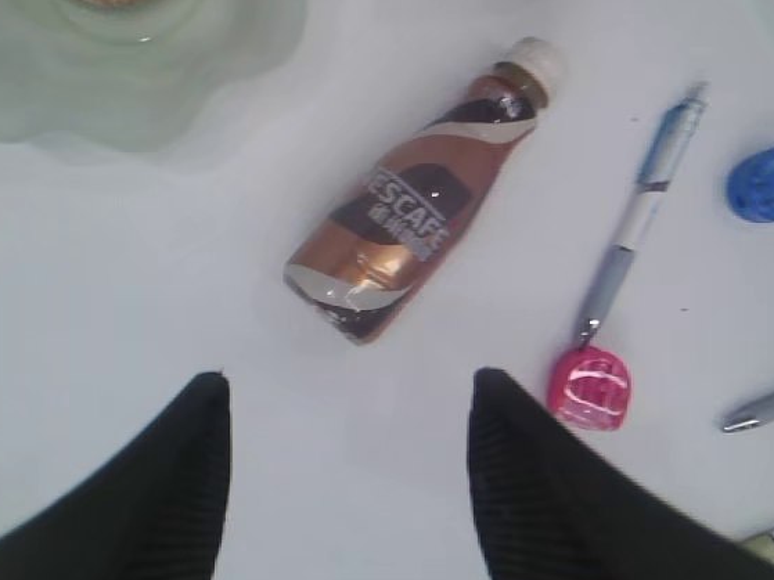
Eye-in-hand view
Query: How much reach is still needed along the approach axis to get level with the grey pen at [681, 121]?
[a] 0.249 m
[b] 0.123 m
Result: [a]
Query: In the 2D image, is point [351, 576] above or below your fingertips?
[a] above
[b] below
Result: [b]
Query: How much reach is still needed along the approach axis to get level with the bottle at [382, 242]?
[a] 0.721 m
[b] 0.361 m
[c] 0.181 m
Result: [c]
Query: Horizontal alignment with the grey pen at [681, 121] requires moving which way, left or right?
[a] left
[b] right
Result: [b]
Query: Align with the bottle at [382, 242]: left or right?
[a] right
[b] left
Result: [a]
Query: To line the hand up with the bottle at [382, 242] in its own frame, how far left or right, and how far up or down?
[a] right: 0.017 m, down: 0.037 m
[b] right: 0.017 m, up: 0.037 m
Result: [a]
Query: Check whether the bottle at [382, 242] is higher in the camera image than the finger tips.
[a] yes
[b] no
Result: [a]
